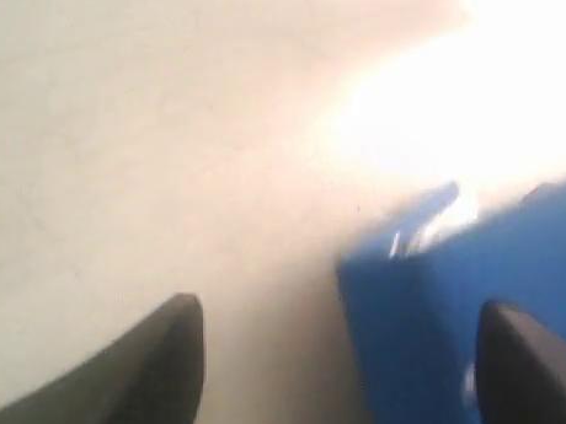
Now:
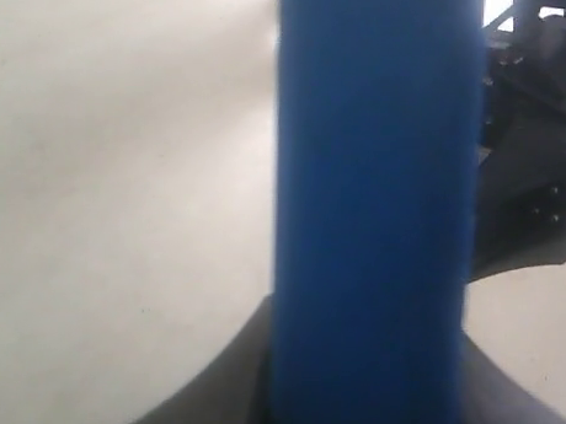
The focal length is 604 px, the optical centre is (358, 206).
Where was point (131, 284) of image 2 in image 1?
[355, 174]
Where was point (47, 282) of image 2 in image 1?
[293, 138]
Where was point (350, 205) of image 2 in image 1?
moved
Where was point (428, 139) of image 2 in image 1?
moved
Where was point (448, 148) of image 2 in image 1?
moved
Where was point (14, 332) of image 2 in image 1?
[260, 177]
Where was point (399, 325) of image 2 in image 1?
moved
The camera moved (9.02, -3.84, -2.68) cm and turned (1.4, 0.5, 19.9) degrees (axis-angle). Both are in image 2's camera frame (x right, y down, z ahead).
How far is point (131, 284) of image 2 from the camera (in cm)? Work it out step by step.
Match in image 1: (355, 174)
Lens distortion: small
Without the rotation = (355, 174) rotated by (-1.4, -0.5, -19.9) degrees = (342, 192)
Disparity in x = 342 - 131 = 211 px
Pixels from centre = 342 - 358 = -16 px
Depth = (focal length · move right - pixels from centre · move ahead) / disparity = (604 · 9.02 - (-16) · (-2.68)) / 211 = (5448.08 - 42.88) / 211 = 5405.2 / 211 = 25.6 cm
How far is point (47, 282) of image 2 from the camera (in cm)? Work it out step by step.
Match in image 1: (293, 138)
Lens distortion: small
Without the rotation = (293, 138) rotated by (-1.4, -0.5, -19.9) degrees = (271, 180)
Disparity in x = 271 - 47 = 224 px
Pixels from centre = 271 - 358 = -87 px
Depth = (focal length · move right - pixels from centre · move ahead) / disparity = (604 · 9.02 - (-87) · (-2.68)) / 224 = (5448.08 - 233.16) / 224 = 5214.92 / 224 = 23.3 cm
